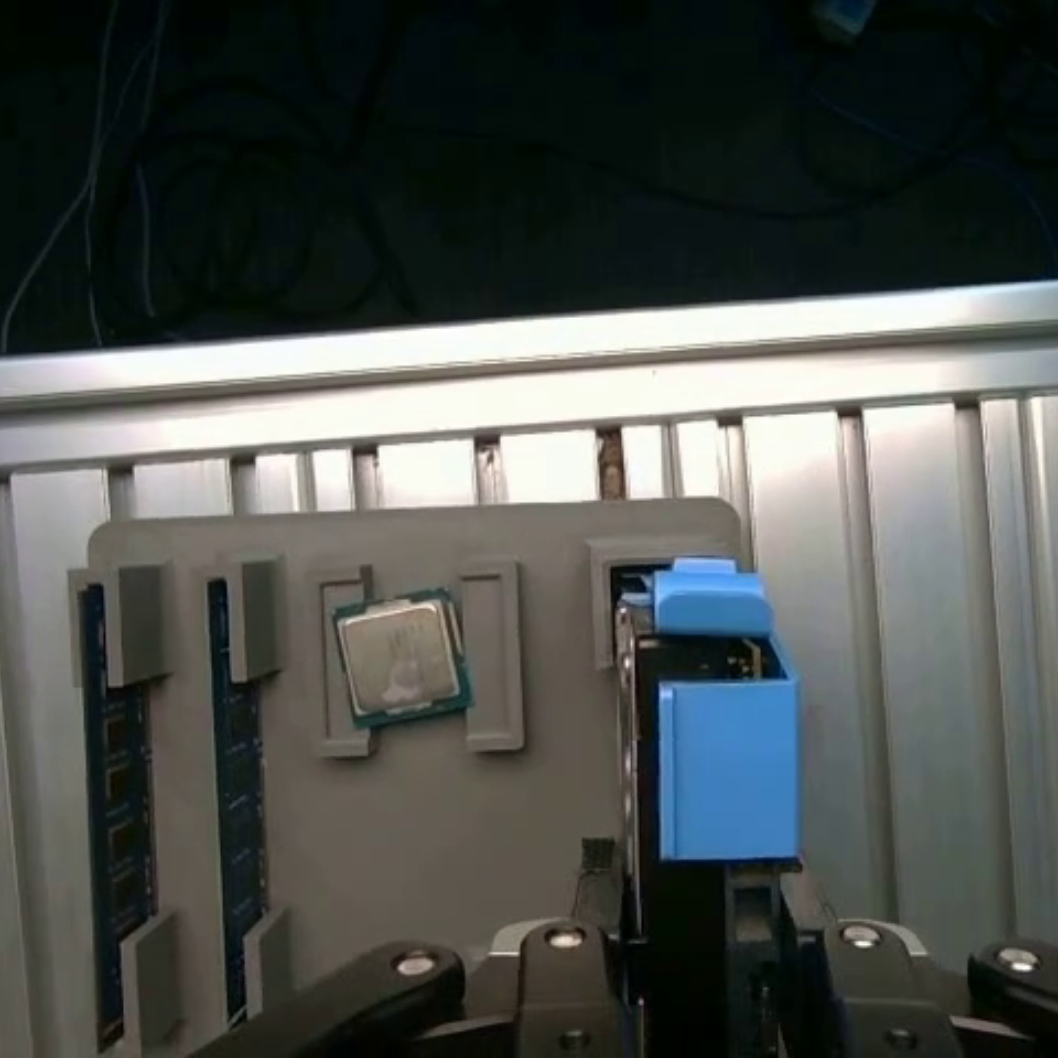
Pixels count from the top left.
how wide would u say the processor chip near 400,644 is
Measure in cm. Leave out the unit. Answer: 3.7
Where along the depth axis is the processor chip near 400,644, counting from the camera? Measure in cm. Leave out the unit. Answer: 26.6
